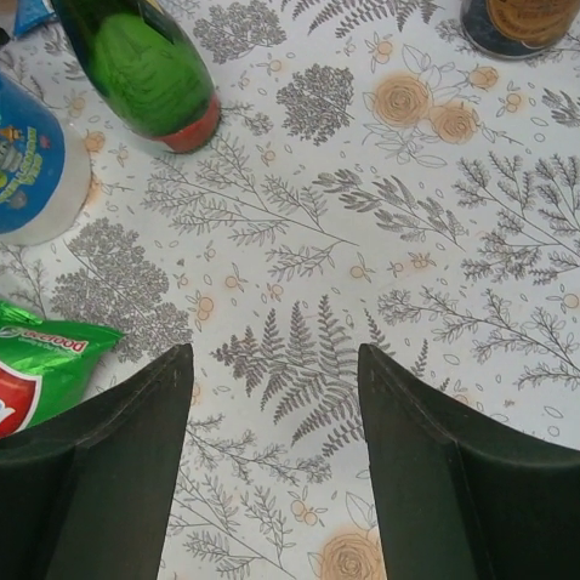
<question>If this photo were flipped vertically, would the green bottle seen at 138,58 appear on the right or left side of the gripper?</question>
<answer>Left</answer>
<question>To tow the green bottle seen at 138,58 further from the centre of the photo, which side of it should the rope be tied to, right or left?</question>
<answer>Left</answer>
